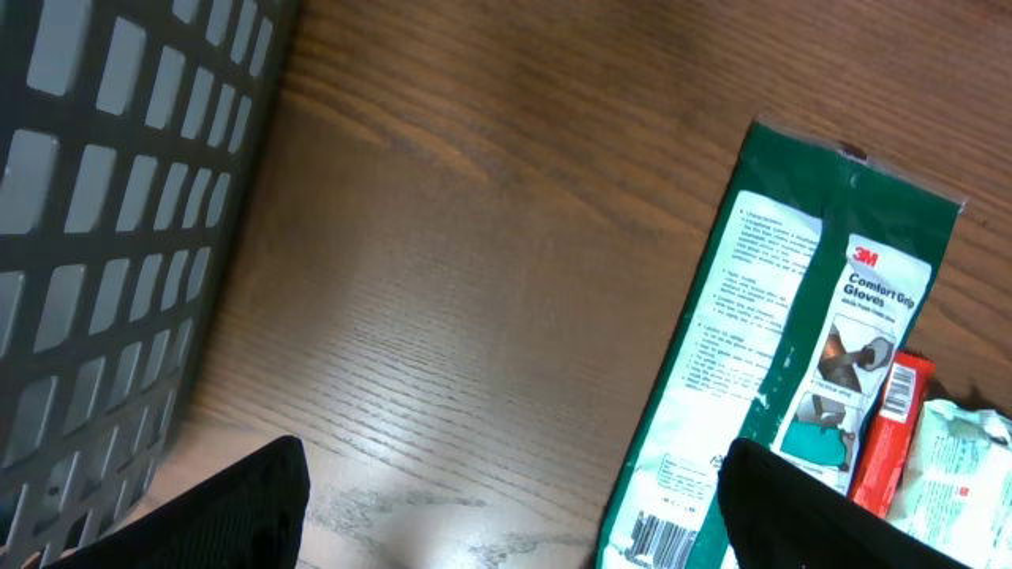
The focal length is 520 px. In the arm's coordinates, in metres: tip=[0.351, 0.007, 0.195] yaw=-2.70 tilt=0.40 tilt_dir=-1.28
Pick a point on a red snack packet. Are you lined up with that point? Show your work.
Red snack packet: at (887, 448)
Going straight down, the gripper lands at: (486, 319)
Offset right in the image ≈ 0.239 m
Offset up in the image ≈ -0.075 m
Image right, in the arm's axes = (cos(yaw), sin(yaw)) = (cos(-2.70), sin(-2.70)) = (-0.904, -0.427)
Image up, in the arm's axes = (-sin(yaw), cos(yaw)) = (0.427, -0.904)
Move = offset right × image right + offset up × image up = 0.239 × (-0.904, -0.427) + (-0.075) × (0.427, -0.904) = (-0.248, -0.034) m
Target = tip + move = (0.351, 0.007) + (-0.248, -0.034) = (0.103, -0.027) m
Distance to move = √((-0.248)² + (-0.034)²) = 0.250 m
Lined up (within 0.02 m)? 0.250 ≥ 0.02, so no
